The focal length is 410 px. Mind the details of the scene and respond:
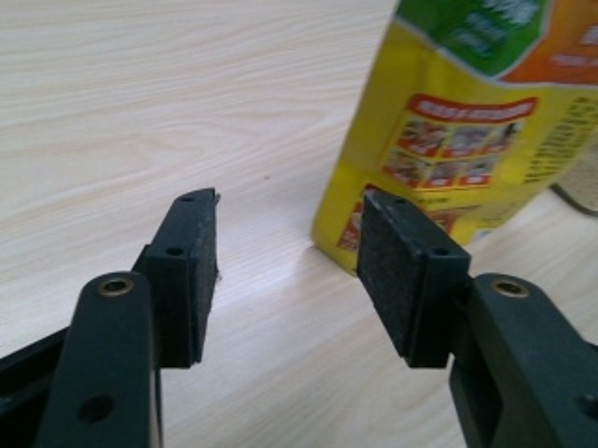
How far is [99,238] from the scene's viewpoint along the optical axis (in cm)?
17.8

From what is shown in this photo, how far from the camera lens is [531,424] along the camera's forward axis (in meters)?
0.054

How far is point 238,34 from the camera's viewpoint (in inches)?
13.02

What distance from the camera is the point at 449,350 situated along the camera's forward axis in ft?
0.285

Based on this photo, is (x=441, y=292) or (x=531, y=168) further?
(x=531, y=168)

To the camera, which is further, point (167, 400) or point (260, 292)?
point (260, 292)

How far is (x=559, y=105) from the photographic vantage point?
148mm

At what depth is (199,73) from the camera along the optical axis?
28.1cm

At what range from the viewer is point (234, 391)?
150mm

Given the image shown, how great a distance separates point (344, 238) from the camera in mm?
182

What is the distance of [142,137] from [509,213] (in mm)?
194

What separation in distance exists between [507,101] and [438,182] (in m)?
0.034

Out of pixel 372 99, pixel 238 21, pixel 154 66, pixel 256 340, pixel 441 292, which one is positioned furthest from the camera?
pixel 238 21

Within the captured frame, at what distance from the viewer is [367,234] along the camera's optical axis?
11.1 cm

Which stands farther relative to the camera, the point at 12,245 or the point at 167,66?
the point at 167,66

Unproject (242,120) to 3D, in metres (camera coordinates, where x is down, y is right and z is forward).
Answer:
(-0.066, -0.037, 0.257)

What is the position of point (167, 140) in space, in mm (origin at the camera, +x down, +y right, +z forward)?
(-48, -76, 229)

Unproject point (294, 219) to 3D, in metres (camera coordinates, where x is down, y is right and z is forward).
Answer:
(-0.002, -0.003, 0.212)

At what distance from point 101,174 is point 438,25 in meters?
0.168

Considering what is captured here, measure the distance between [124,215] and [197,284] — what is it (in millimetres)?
128

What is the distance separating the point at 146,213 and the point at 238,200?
4.7 centimetres

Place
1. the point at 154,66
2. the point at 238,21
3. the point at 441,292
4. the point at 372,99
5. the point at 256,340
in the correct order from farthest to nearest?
the point at 238,21 > the point at 154,66 > the point at 256,340 > the point at 372,99 > the point at 441,292

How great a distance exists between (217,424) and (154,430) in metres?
0.102
